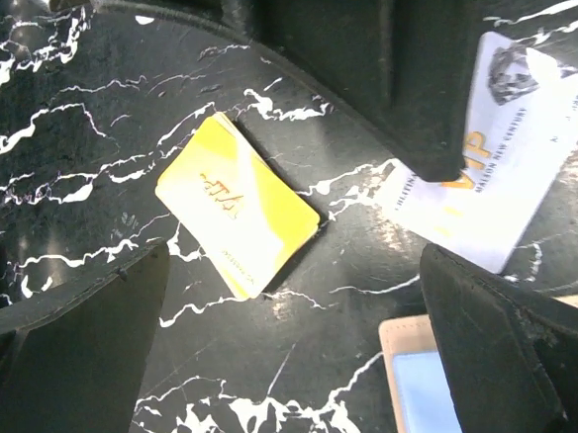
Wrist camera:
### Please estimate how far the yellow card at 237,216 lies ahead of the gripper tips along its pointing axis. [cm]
Looks like 5.2 cm.

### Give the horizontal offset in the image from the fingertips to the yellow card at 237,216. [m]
Approximately 0.029 m left.

